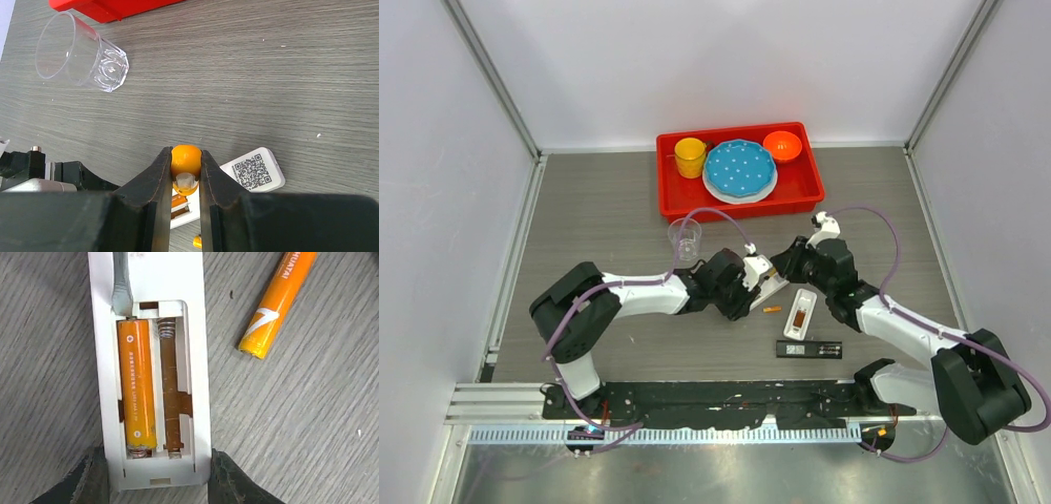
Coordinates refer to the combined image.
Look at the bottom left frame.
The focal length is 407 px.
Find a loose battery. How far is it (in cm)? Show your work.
Pixel: (278, 300)
Edges: (265, 292), (290, 305)
Apparent span = √((290 - 265)² + (305 - 292)²) = 28 px
Real span ≈ 1.0 cm
Distance from the camera = focal length × real span / apparent span = 407 × 1.0 / 28 = 14.5 cm
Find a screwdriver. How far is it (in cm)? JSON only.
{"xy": [119, 262], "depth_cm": 10.9}
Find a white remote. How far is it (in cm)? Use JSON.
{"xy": [170, 252], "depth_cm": 12.3}
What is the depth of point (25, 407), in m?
0.146
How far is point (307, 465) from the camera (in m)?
0.164
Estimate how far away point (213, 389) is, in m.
0.154
